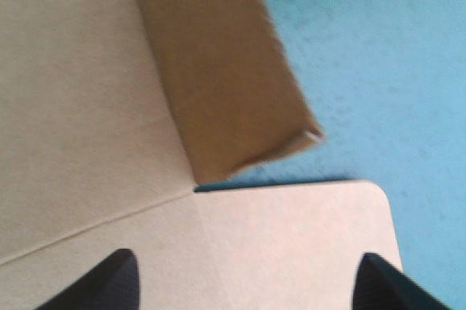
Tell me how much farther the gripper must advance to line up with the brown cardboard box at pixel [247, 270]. approximately 7.2 centimetres
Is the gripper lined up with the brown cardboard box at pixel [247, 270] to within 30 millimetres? no
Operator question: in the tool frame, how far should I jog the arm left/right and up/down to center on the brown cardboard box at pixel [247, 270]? 0.1 centimetres to the right; 4.6 centimetres down
